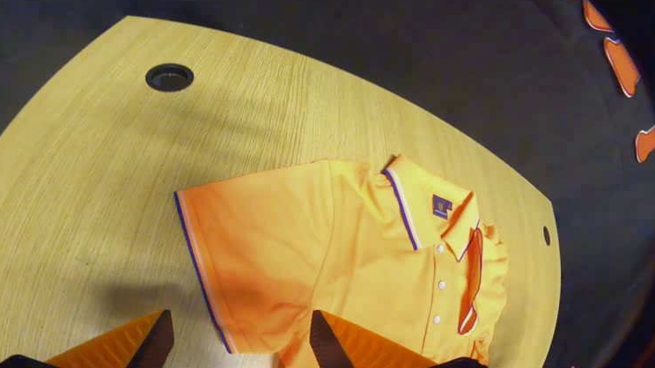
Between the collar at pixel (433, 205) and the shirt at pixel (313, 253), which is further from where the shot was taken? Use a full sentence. Of the shirt at pixel (313, 253) and the collar at pixel (433, 205), the more remote from the camera is the collar.
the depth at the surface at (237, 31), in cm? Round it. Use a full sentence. Relative to the camera, the surface at (237, 31) sits at a depth of 33cm.
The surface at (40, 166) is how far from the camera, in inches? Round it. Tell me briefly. The surface at (40, 166) lies at roughly 6in from the camera.
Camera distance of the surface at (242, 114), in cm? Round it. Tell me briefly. The surface at (242, 114) is at a depth of 26cm.
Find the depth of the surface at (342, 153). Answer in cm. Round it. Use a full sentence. Looking through the camera, the surface at (342, 153) is about 30cm away.
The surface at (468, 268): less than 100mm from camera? No
